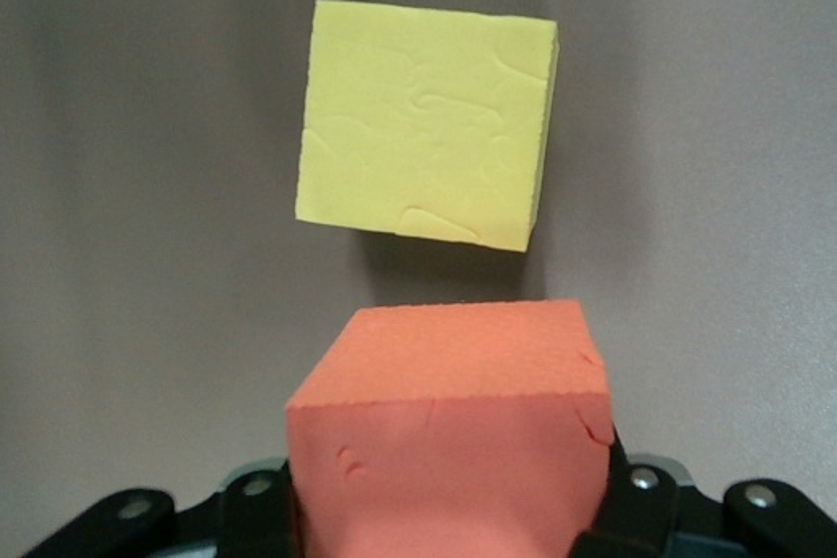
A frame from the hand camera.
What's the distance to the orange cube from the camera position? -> About 110 mm
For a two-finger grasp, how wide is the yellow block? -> About 63 mm
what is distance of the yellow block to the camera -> About 160 mm
